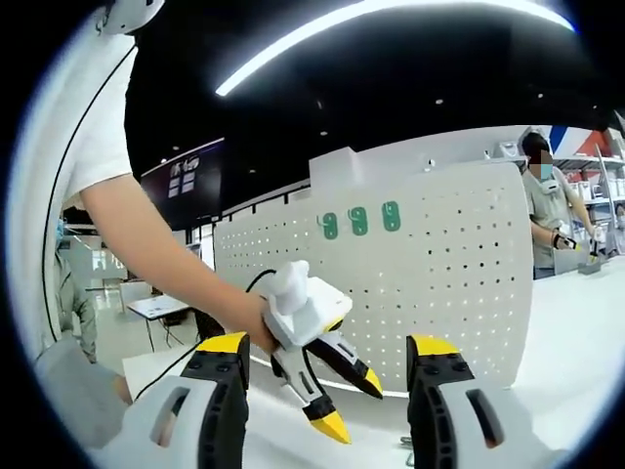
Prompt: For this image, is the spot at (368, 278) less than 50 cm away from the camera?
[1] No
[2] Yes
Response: [2] Yes

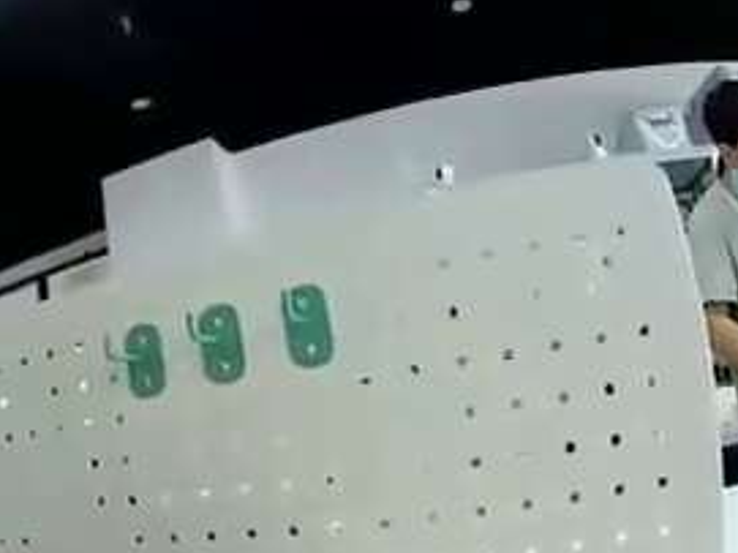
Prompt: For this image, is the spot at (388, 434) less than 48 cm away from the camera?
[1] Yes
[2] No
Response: [1] Yes

